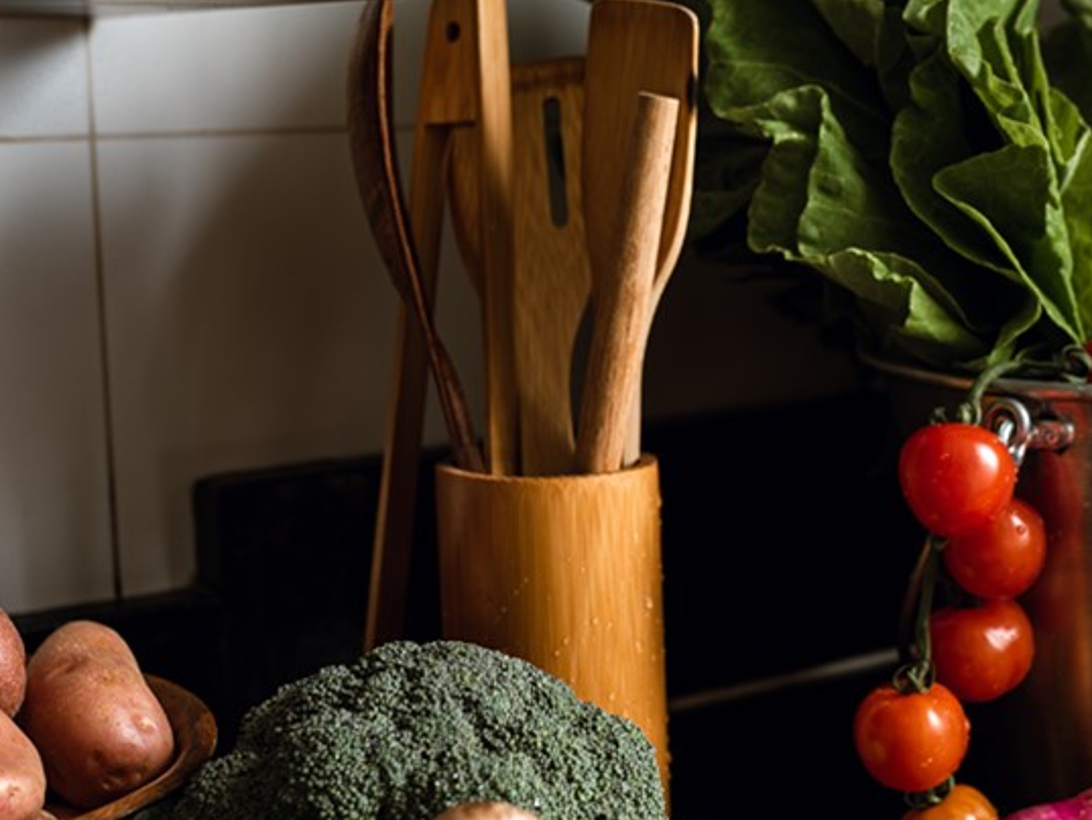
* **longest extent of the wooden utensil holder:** 14 centimetres
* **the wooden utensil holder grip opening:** 9 centimetres
